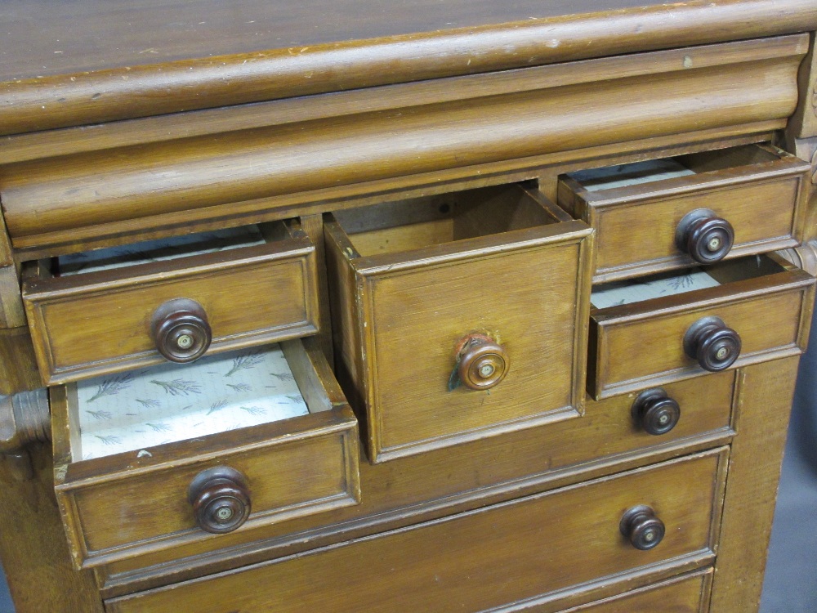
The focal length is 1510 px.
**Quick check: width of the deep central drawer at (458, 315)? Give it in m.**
~0.27 m

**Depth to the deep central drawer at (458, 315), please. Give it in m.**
~1.52 m

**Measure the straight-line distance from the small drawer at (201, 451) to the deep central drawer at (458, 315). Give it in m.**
~0.29 m

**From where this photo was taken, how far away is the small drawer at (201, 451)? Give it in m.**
~1.46 m

